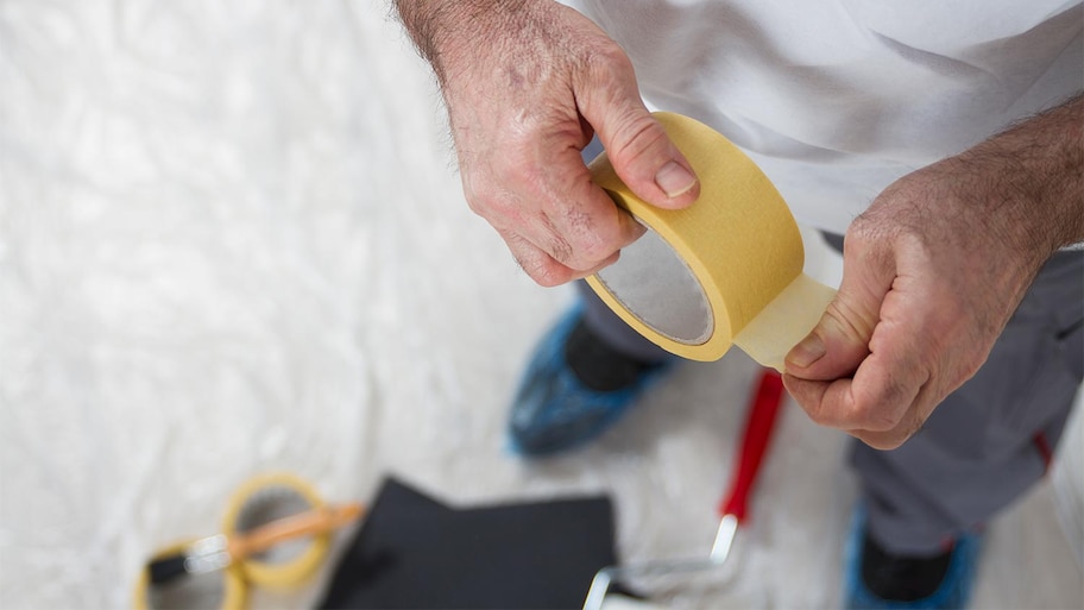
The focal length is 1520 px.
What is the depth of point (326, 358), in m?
1.011
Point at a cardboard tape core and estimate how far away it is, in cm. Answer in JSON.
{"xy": [660, 290], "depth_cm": 68.1}
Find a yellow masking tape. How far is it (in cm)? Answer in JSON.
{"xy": [713, 259], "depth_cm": 62.5}
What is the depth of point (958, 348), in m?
0.615
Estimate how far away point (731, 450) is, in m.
0.995
